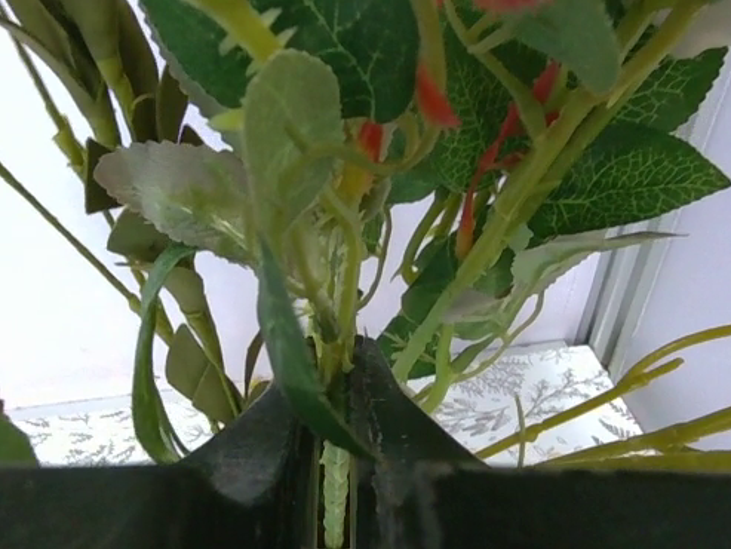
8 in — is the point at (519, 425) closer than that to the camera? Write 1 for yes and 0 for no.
0
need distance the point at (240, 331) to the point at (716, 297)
12.9 in
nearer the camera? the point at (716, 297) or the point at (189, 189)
the point at (189, 189)
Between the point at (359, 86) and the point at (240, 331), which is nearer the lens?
the point at (359, 86)
